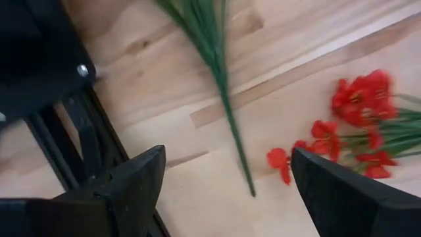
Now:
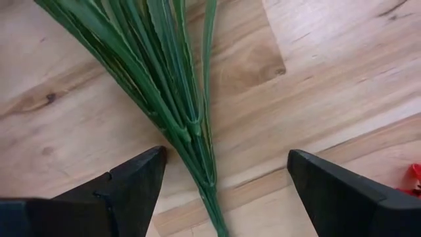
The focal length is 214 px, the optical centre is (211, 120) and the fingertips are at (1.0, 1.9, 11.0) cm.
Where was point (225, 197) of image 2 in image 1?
[234, 100]
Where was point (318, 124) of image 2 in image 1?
[283, 55]
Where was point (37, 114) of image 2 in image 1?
[138, 54]
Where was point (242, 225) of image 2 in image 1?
[244, 119]
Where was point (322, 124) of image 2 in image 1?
[284, 55]
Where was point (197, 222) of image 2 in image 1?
[219, 116]
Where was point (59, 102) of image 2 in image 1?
[149, 46]
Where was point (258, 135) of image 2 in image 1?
[250, 63]
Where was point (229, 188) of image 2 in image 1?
[236, 95]
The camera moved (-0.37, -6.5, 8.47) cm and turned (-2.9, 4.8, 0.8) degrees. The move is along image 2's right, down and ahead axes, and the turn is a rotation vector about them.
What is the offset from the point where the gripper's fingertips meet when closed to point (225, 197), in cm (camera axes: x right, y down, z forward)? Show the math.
In image 1: (234, 100)
Lens distortion: small
Without the rotation = (234, 100) rotated by (2.9, -4.8, -0.8) degrees = (216, 89)
Parallax in y = 89 - 197 = -108 px
Pixels from centre = 89 - 120 = -31 px
Depth = (focal length · move down - pixels from centre · move ahead) / parallax = (214 · (-6.5) - (-31) · 8.47) / (-108) = (-1391 - (-262.57)) / (-108) = -1128.43 / (-108) = 10.4 cm
Right of the camera = (x - centre x) · depth / focal length = (225 - 211) · 10.4 / 214 = 0.7 cm
Down from the camera = (y - centre y) · depth / focal length = (197 - 120) · 10.4 / 214 = 3.7 cm
Offset = (right, down, depth) - fingertips = (0.7, 3.7, 10.4) - (1.0, 1.9, 11.0) = (-0.3, 1.8, -0.6) cm
Would closing now pinch that exact spot? maybe
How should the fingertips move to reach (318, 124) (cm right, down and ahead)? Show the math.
In image 1: (283, 55)
Lens distortion: small
Without the rotation = (283, 55) rotated by (2.9, -4.8, -0.8) degrees = (264, 44)
Parallax in y = 44 - 124 = -80 px
Pixels from centre = 44 - 120 = -76 px
Depth = (focal length · move down - pixels from centre · move ahead) / parallax = (214 · (-6.5) - (-76) · 8.47) / (-80) = (-1391 - (-643.72)) / (-80) = -747.28 / (-80) = 9.3 cm
Right of the camera = (x - centre x) · depth / focal length = (318 - 211) · 9.3 / 214 = 4.7 cm
Down from the camera = (y - centre y) · depth / focal length = (124 - 120) · 9.3 / 214 = 0.2 cm
Offset = (right, down, depth) - fingertips = (4.7, 0.2, 9.3) - (1.0, 1.9, 11.0) = (3.7, -1.7, -1.7) cm
Would closing now pinch that exact spot? no
